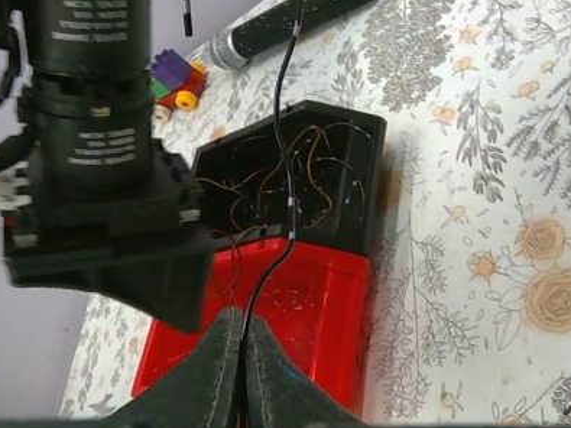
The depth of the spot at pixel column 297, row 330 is 459 millimeters.
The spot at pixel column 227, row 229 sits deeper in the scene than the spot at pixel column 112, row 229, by 273 millimeters.
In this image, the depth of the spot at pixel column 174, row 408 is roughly 80 millimeters.
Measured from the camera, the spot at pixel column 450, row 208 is 417 millimeters away.
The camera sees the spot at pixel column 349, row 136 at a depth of 456 millimeters.
